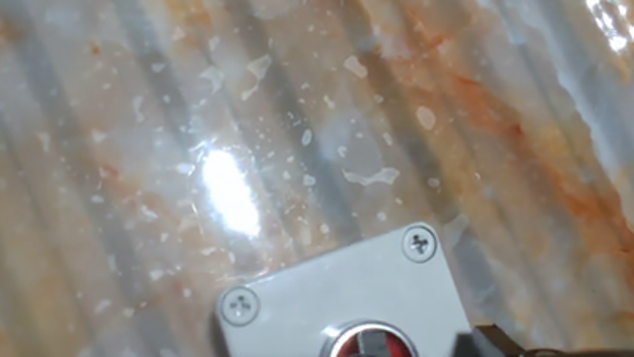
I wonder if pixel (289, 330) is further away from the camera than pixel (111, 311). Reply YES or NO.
NO
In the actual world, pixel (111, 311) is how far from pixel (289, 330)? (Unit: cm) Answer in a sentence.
It's about 10.6 cm.
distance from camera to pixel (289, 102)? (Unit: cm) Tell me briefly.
Maybe 31.7 cm.
